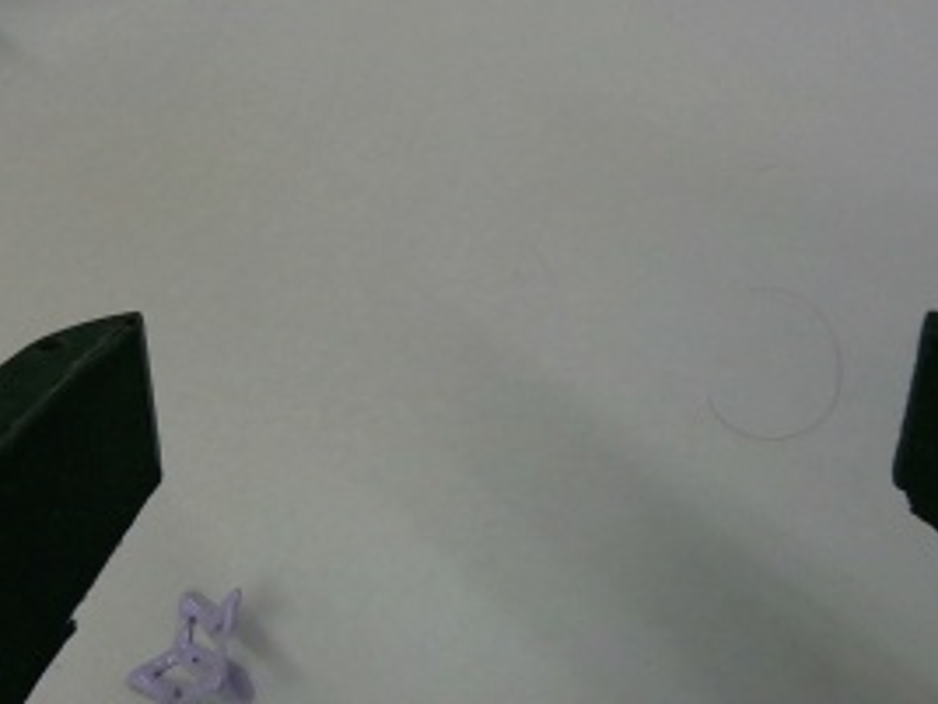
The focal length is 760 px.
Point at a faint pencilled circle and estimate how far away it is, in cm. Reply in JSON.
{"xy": [771, 380], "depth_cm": 16.1}
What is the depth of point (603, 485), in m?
0.155
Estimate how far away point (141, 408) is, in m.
0.090
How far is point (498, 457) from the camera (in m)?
0.163
